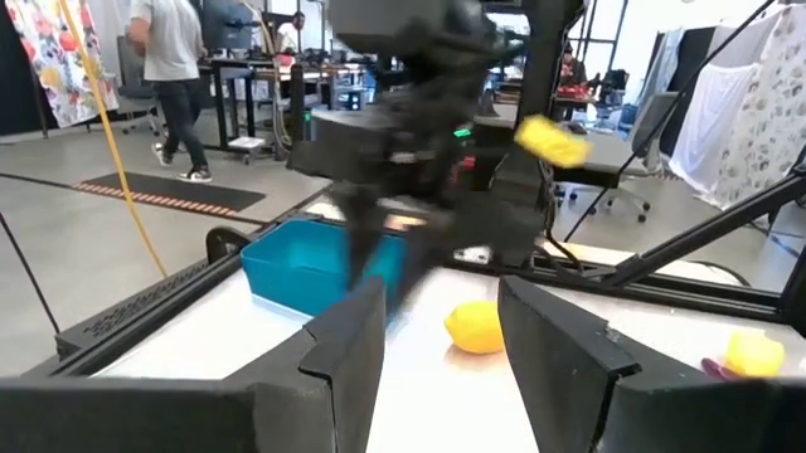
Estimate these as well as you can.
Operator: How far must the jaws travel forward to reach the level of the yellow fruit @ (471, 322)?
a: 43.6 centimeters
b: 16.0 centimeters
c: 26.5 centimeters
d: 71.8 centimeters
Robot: c
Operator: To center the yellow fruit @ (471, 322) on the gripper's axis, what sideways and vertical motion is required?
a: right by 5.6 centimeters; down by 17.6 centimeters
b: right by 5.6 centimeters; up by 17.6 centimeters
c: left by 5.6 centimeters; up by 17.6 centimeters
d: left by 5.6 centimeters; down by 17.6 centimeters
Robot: a
